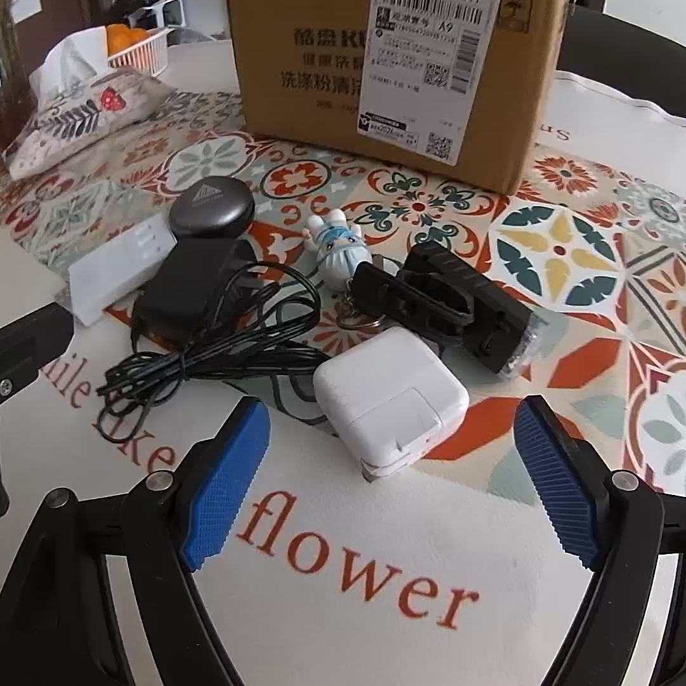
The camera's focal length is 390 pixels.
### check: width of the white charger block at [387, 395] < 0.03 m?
No

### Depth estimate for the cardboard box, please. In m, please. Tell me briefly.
Approximately 0.206 m.

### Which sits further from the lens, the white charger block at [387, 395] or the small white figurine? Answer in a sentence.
The small white figurine is farther.

